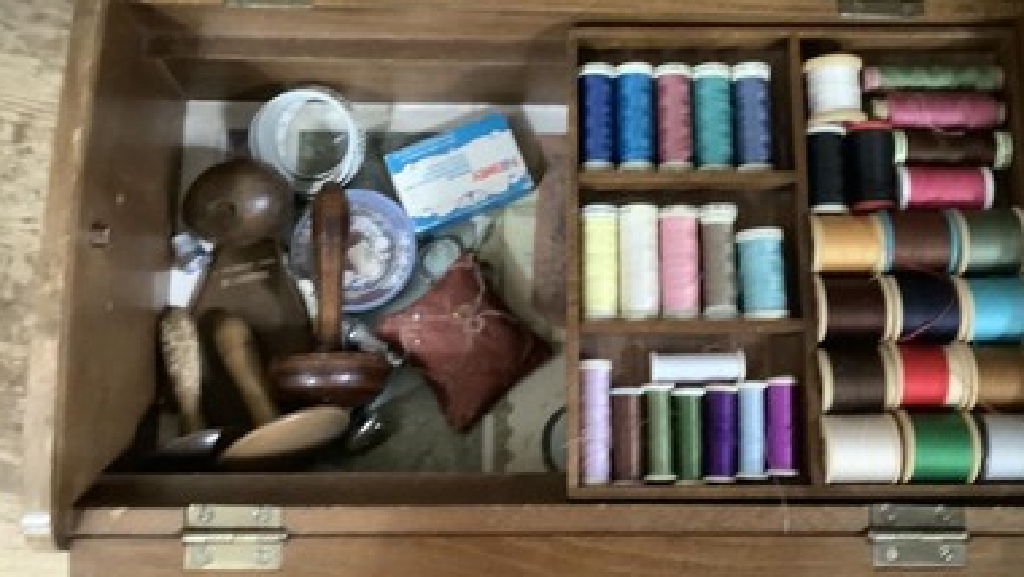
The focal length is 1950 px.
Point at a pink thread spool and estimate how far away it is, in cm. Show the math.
Location: (939, 109)
Endpoints: (871, 109), (1003, 111)
Apparent size = √((1003 - 871)² + (111 - 109)²) = 132 px
Real size ≈ 5.9 cm
Distance = focal length × real size / apparent size = 1950 × 5.9 / 132 = 87.2 cm
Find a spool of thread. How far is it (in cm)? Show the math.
Location: (933, 76)
Endpoints: (863, 76), (1003, 76)
Apparent size = 1003 - 863 = 140 px
Real size ≈ 6.3 cm
Distance = focal length × real size / apparent size = 1950 × 6.3 / 140 = 87.8 cm
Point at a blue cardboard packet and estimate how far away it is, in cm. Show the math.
Location: (459, 173)
Endpoints: (397, 192), (521, 155)
Apparent size = √((521 - 397)² + (192 - 155)²) = 129 px
Real size ≈ 6.5 cm
Distance = focal length × real size / apparent size = 1950 × 6.5 / 129 = 98.3 cm
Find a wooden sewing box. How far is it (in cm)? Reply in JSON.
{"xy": [502, 9], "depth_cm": 85.9}
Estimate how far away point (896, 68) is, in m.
0.881
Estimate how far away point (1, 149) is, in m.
1.031
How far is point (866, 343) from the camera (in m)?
0.850
